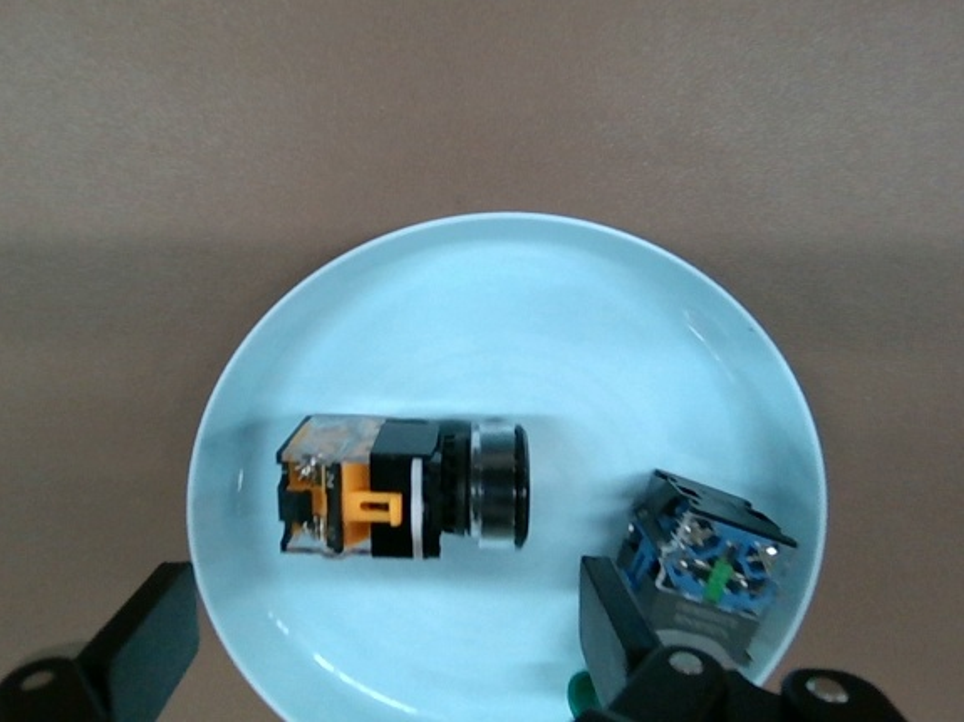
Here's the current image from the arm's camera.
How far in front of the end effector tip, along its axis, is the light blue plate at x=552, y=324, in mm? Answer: 35 millimeters.
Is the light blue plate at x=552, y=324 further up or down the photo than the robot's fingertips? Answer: Up.
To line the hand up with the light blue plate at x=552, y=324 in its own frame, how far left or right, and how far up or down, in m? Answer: Right by 0.046 meters and up by 0.060 meters.
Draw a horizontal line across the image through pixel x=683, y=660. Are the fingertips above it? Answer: Yes.
